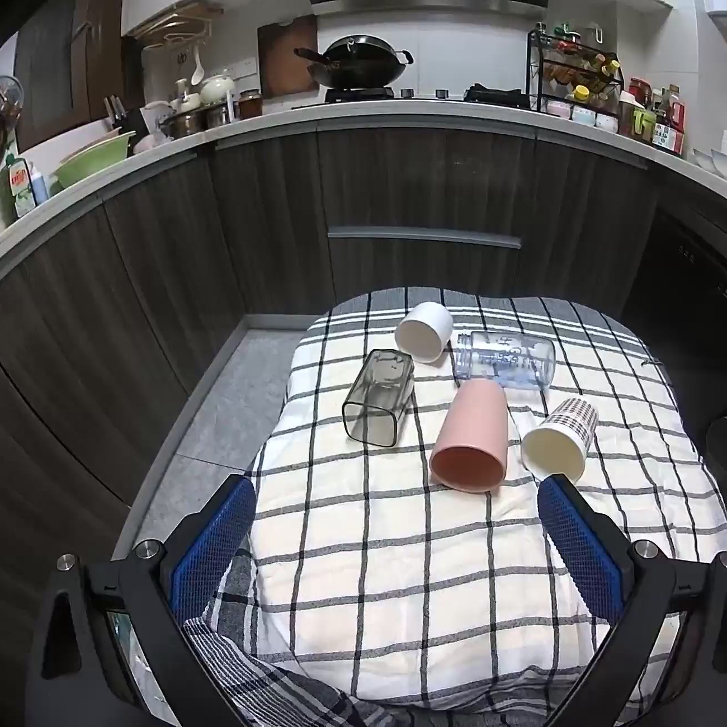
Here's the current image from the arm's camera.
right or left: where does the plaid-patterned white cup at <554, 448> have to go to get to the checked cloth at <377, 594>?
Left
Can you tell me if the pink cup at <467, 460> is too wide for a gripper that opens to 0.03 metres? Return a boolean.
True
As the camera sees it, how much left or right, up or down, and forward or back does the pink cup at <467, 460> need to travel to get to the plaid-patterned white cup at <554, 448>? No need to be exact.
Right: 0.09 metres, then up: 0.01 metres, then back: 0.03 metres
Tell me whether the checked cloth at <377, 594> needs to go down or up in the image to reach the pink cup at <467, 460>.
Up
